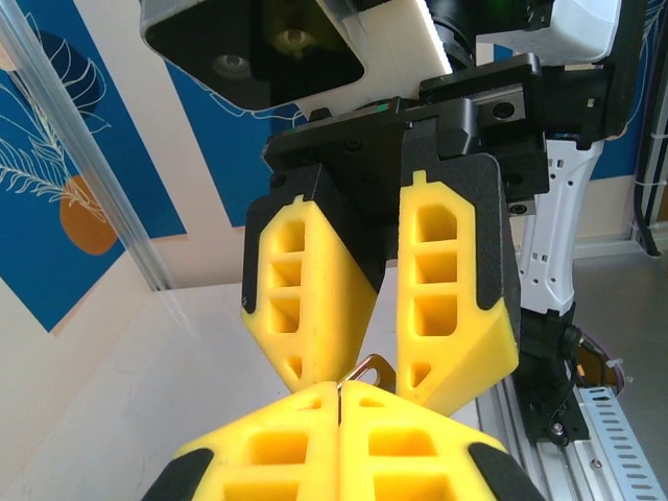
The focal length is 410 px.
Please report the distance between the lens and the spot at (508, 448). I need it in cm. roughly 51.0 cm
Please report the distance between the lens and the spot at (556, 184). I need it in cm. roughly 42.6 cm
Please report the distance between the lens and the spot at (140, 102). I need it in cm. roughly 75.6 cm
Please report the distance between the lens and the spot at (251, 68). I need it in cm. roughly 10.8 cm
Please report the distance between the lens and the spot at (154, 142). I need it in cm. roughly 79.9 cm
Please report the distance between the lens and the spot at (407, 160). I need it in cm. roughly 11.5 cm
